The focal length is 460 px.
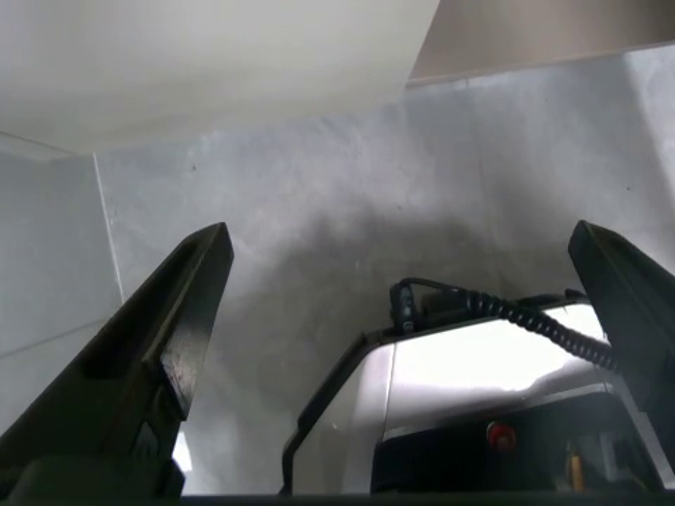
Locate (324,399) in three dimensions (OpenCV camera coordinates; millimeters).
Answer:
(-13, 153, 474)

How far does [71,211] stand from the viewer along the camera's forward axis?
619 millimetres

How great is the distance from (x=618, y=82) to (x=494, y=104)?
19.7cm

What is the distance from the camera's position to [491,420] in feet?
1.54

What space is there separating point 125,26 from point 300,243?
44.4 centimetres

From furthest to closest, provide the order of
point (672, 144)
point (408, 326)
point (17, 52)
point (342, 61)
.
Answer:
point (672, 144)
point (408, 326)
point (342, 61)
point (17, 52)

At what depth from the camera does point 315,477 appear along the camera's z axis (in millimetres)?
478

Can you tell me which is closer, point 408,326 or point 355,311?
point 408,326

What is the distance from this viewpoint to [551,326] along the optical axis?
1.430ft

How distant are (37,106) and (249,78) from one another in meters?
0.16

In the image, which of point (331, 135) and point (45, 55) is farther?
point (331, 135)

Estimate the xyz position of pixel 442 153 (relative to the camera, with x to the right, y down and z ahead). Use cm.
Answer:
(15.8, -14.9, 67.9)

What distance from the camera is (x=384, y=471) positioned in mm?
472

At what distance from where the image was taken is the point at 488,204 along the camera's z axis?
68.1cm

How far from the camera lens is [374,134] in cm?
67.8

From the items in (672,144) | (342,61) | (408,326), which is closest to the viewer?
(342,61)

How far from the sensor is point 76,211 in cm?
63.3

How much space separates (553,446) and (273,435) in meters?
0.41

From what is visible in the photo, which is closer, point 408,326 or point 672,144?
point 408,326

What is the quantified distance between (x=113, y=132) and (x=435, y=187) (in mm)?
428

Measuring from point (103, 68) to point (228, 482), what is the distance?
62.7cm

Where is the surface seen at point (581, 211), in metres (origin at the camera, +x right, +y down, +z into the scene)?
(0.377, -0.064, 0.678)

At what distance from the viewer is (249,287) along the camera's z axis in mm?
695
